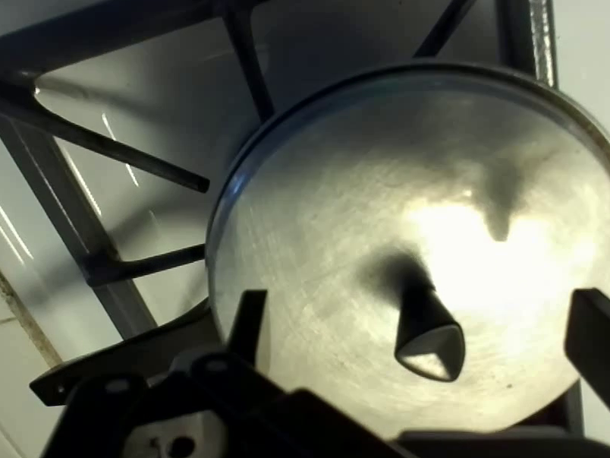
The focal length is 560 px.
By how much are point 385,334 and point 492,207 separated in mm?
60

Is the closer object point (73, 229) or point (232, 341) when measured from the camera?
point (232, 341)

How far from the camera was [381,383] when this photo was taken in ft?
0.70

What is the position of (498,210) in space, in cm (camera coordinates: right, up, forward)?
(6.4, 0.6, 18.4)

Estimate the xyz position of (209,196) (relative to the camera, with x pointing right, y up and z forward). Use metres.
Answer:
(-0.054, 0.018, 0.315)

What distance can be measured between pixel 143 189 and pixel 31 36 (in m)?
0.09

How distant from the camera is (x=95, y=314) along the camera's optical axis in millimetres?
331

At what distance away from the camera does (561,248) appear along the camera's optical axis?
0.624ft

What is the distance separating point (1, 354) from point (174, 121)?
0.18 meters

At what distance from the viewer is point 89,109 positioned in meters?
0.29

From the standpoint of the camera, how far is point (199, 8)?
0.25 m

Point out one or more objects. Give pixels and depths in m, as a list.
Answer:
- lid [313,192]: 0.187 m

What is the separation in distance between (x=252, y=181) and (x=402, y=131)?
0.172ft

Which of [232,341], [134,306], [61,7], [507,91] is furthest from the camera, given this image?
[134,306]

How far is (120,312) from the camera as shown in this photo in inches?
12.96

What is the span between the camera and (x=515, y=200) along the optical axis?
0.601ft

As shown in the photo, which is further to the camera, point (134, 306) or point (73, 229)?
point (134, 306)

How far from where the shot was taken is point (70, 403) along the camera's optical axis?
102 mm
